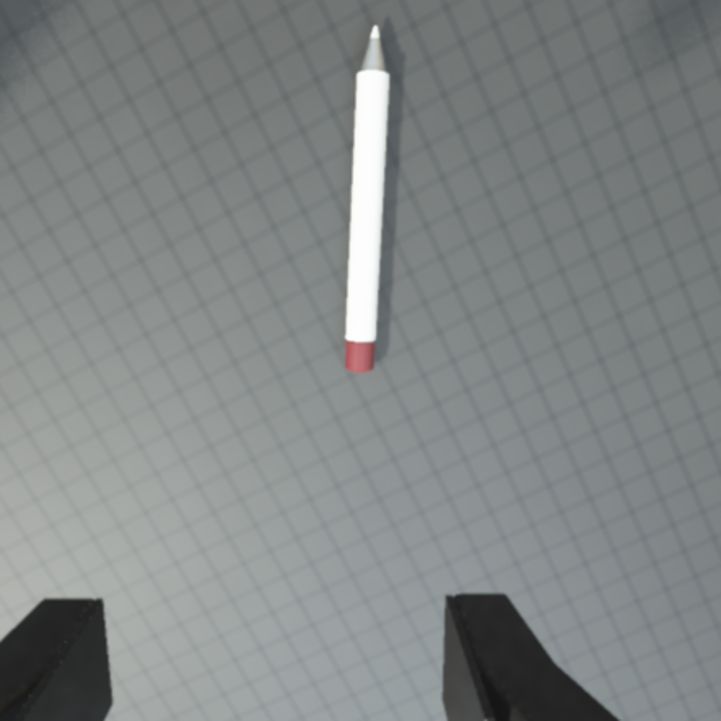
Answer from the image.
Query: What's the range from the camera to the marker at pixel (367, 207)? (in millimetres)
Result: around 247 millimetres
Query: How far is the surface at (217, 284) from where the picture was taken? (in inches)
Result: around 10.3 inches
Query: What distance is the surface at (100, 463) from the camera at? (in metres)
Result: around 0.273 metres
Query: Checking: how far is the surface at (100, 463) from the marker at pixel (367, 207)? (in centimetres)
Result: around 15.3 centimetres
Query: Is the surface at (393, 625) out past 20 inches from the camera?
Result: no
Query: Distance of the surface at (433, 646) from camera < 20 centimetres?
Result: no
